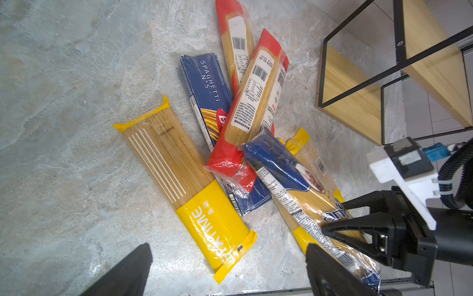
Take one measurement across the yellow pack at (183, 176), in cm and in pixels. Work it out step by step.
Real size ≈ 25.1 cm
Edge pixels: (142, 115), (238, 260)
Apparent size = √((238 - 142)² + (260 - 115)²) = 174 px
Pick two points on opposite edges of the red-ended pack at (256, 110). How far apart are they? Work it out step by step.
Real size ≈ 8.0 cm
Edge pixels: (233, 101), (273, 117)
Apparent size = √((273 - 233)² + (117 - 101)²) = 43 px
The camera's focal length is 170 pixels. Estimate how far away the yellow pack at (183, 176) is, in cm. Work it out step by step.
Distance from the camera = focal length · real size / apparent size = 170 · 25.1 / 174 = 24.5 cm
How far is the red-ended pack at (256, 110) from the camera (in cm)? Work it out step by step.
Distance from the camera = focal length · real size / apparent size = 170 · 8.0 / 43 = 31.6 cm
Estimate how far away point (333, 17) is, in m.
0.530
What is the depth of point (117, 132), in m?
0.243
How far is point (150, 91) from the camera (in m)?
0.270
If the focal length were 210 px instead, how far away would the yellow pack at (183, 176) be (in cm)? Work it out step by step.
Distance from the camera = focal length · real size / apparent size = 210 · 25.1 / 174 = 30.3 cm
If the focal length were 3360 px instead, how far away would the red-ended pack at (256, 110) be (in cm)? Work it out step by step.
Distance from the camera = focal length · real size / apparent size = 3360 · 8.0 / 43 = 625.1 cm
